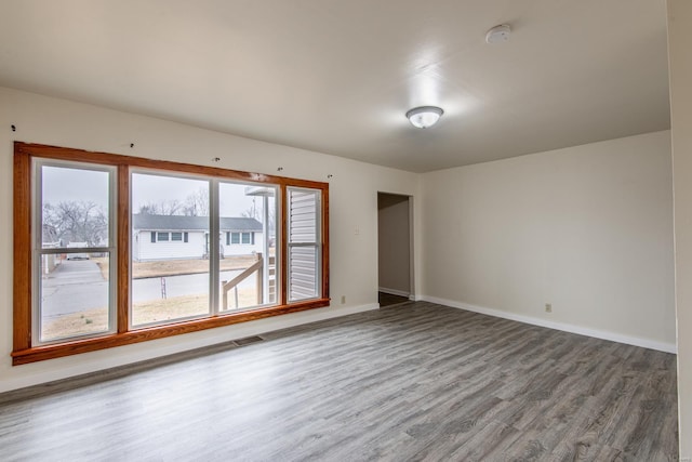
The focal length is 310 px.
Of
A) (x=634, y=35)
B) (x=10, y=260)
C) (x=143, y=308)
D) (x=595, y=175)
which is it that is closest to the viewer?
(x=634, y=35)

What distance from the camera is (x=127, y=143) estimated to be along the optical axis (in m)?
3.30

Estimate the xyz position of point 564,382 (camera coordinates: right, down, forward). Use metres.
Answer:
(2.02, 1.40, 2.86)

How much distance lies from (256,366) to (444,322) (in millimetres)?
2903

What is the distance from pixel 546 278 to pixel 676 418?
2519 millimetres

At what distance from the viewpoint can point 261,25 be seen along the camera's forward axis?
191 cm

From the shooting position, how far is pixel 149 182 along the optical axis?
3525mm

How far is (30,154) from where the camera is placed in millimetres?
2814

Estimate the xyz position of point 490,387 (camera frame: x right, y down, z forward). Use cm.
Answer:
(129, 140, 276)

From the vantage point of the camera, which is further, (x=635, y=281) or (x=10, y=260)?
(x=635, y=281)

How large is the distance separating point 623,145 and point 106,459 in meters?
5.98

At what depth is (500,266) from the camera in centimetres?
519

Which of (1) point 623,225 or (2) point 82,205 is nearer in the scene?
(2) point 82,205

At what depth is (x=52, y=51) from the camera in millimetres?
2178

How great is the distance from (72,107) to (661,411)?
5.72m

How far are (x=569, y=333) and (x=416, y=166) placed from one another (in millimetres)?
3478

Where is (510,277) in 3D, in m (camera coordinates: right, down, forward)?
(2.68, 0.76, 5.04)

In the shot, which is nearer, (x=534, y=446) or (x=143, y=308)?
(x=534, y=446)

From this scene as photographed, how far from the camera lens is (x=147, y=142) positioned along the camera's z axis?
11.2 feet

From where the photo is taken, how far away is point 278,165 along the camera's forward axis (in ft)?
14.7

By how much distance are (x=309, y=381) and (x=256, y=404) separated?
0.53 metres

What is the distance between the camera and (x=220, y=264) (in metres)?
3.99

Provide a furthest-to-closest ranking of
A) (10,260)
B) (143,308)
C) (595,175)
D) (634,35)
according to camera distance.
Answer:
(595,175) → (143,308) → (10,260) → (634,35)
